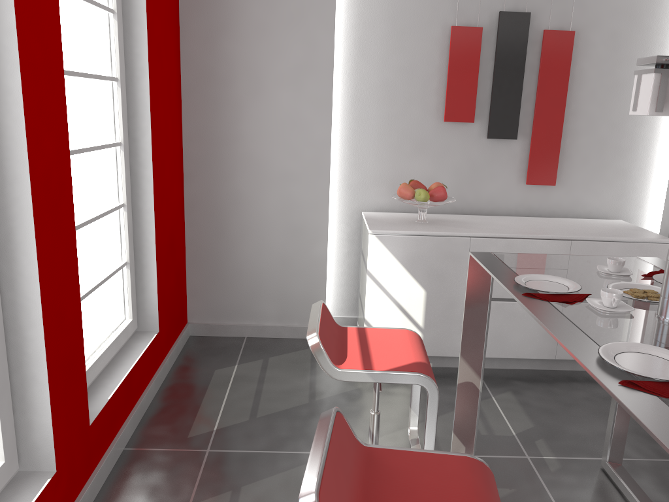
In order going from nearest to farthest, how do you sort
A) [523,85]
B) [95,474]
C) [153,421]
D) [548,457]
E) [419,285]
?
[95,474], [548,457], [153,421], [419,285], [523,85]

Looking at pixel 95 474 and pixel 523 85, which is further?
pixel 523 85

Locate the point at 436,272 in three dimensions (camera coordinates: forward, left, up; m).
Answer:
(3.46, -0.61, -0.13)

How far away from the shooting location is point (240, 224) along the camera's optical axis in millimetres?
3842

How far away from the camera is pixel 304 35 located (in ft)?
11.7

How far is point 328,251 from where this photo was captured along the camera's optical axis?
4.12 m

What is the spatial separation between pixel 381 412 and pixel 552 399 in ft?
3.31

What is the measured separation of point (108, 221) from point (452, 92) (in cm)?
231

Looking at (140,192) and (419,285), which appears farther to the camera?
(419,285)

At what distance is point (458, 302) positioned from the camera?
3505mm

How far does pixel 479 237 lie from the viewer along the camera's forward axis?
3425 millimetres

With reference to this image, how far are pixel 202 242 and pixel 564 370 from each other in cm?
248

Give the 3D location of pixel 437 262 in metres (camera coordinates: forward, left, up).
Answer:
(3.44, -0.61, -0.07)

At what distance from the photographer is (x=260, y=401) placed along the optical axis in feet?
10.4

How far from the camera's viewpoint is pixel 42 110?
1843 mm

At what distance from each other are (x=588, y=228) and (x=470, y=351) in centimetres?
166

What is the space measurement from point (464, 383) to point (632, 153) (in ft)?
7.92

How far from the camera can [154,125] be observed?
3074mm

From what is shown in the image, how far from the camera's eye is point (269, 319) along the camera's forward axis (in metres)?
4.01

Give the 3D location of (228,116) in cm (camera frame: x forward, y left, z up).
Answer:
(367, 67, 86)

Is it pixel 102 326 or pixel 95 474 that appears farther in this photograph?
pixel 102 326

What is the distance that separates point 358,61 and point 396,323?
172 centimetres

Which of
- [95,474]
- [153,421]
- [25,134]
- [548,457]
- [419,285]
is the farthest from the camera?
[419,285]
